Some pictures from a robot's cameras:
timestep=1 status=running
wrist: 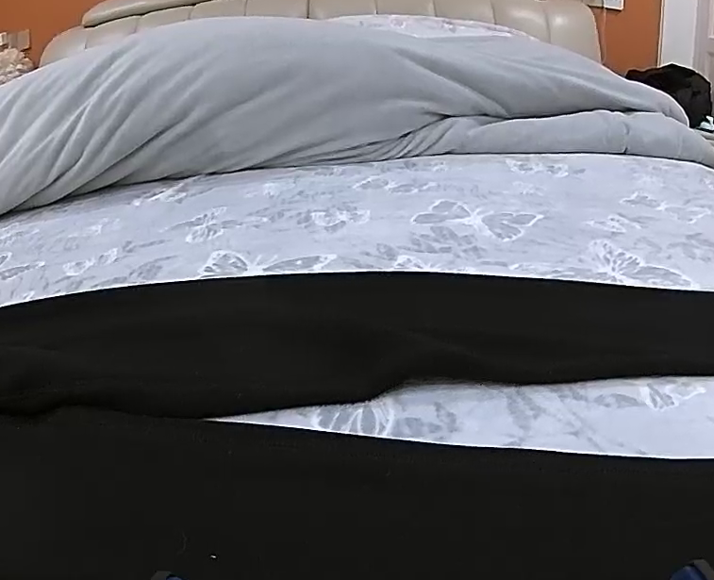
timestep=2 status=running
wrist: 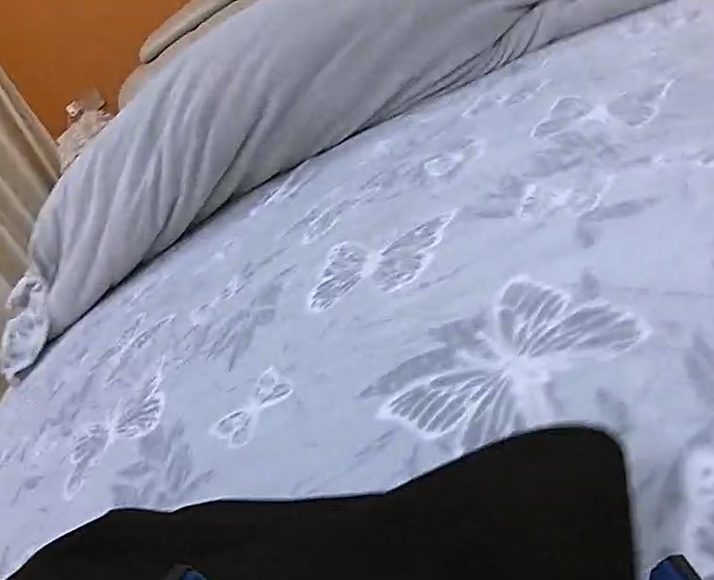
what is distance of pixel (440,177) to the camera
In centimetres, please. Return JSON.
{"result_cm": 54.6}
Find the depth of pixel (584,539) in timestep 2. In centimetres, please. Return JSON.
{"result_cm": 17.6}
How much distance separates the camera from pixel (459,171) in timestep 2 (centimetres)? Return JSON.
{"result_cm": 53.9}
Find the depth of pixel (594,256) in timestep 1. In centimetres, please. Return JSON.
{"result_cm": 53.7}
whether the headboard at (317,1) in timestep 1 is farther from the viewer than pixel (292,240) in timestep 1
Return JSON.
{"result": true}
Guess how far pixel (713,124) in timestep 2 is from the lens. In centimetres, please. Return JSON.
{"result_cm": 37.7}
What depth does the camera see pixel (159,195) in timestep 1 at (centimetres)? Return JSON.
{"result_cm": 87.6}
